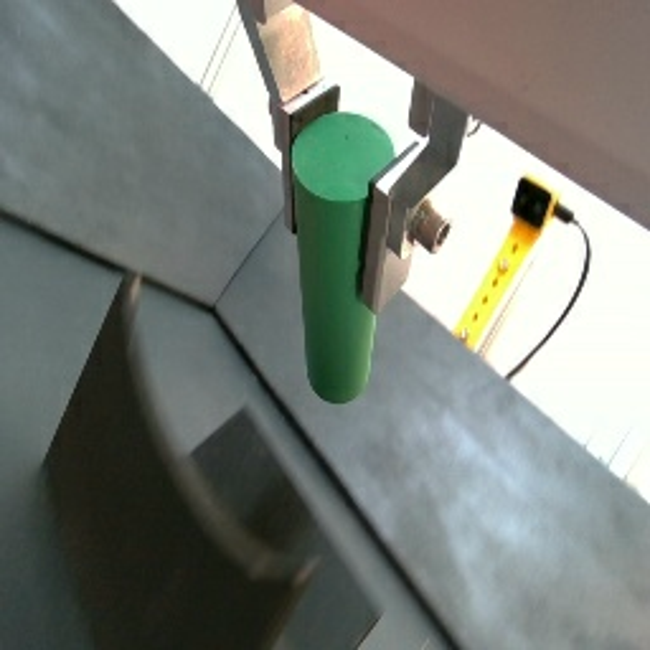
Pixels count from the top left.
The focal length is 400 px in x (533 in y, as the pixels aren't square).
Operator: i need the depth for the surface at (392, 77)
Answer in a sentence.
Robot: The camera is separated from the surface at (392, 77) by 26 inches.
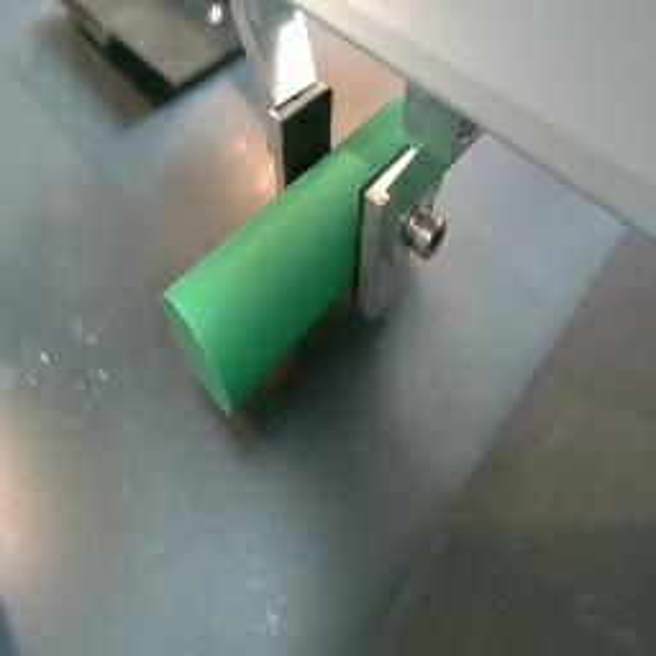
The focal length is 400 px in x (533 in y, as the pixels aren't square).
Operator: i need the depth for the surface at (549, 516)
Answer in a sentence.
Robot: The camera is separated from the surface at (549, 516) by 4 inches.
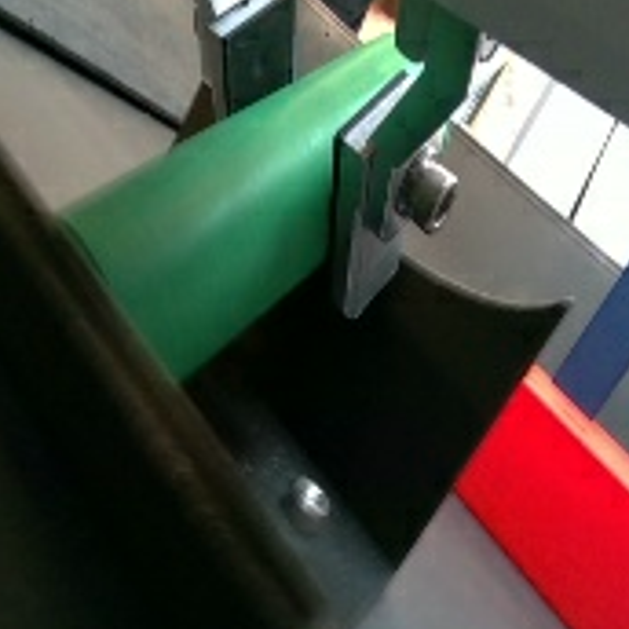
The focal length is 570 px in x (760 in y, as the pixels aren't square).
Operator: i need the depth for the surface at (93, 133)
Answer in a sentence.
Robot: The camera is separated from the surface at (93, 133) by 11 inches.
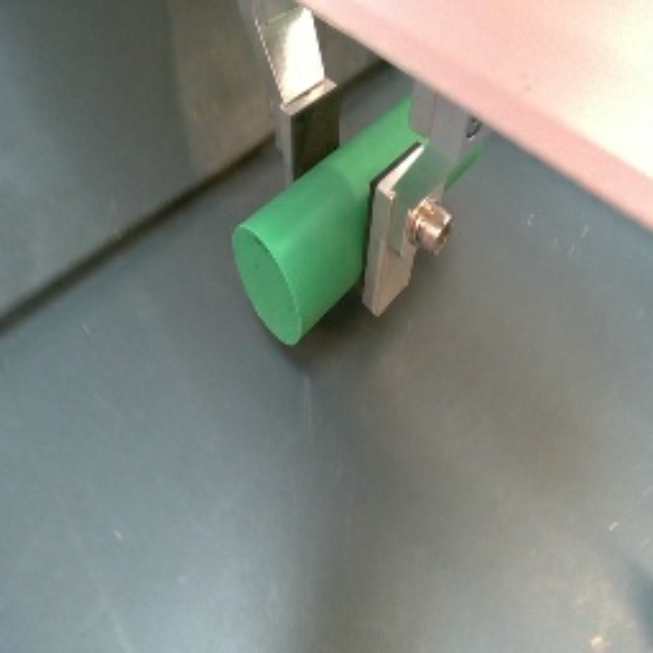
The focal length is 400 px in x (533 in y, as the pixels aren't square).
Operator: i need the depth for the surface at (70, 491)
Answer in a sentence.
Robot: The camera is separated from the surface at (70, 491) by 5 inches.
